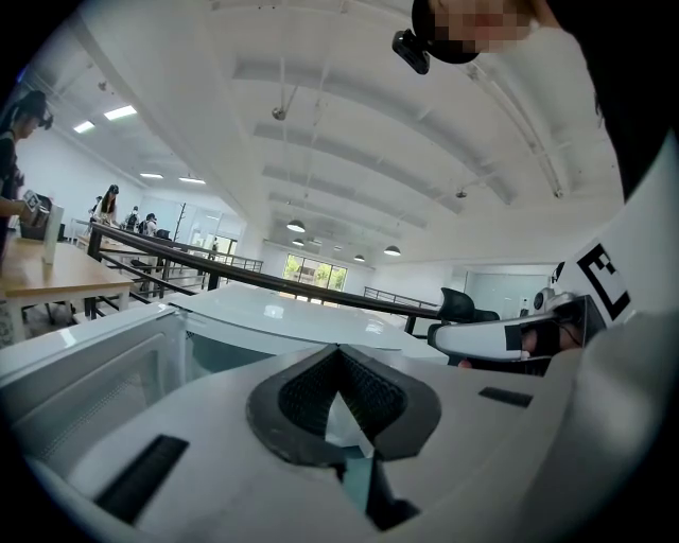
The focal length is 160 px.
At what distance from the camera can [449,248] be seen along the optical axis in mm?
5218

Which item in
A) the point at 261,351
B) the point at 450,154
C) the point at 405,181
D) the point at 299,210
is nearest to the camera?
the point at 261,351

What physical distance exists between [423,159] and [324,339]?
412.4 centimetres

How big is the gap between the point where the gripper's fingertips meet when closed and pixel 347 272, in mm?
6586

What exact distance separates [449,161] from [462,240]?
3.207 m

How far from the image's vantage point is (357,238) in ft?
21.026

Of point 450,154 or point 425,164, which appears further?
point 425,164

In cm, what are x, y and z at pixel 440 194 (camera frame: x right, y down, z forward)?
(280.7, -206.2, 376.5)

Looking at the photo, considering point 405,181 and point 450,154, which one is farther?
point 405,181

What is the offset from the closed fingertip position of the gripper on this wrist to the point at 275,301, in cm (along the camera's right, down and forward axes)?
(-15.8, 2.4, 25.1)

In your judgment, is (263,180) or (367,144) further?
(263,180)

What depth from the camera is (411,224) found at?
5.145 meters

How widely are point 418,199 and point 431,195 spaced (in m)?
0.399

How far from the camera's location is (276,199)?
17.135ft

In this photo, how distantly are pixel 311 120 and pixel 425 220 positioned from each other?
176.19 inches

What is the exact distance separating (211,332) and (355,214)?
592.1cm

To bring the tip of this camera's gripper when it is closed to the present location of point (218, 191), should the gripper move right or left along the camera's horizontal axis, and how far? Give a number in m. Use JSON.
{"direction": "left", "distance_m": 2.461}

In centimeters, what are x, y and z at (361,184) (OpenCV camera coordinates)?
(62.6, -239.6, 417.5)

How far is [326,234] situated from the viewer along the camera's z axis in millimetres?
6574

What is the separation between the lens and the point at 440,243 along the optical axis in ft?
17.570

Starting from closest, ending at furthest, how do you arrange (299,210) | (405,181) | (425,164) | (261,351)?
(261,351), (425,164), (405,181), (299,210)

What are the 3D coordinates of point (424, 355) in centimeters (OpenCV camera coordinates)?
(14.0, 14.2, 22.6)

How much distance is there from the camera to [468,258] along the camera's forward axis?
444.0 cm

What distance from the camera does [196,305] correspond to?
179 mm

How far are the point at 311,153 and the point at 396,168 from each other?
205.2 cm

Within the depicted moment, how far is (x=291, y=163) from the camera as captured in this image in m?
3.735

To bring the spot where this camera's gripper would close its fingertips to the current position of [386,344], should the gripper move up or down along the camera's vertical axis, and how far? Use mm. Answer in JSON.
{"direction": "down", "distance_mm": 75}
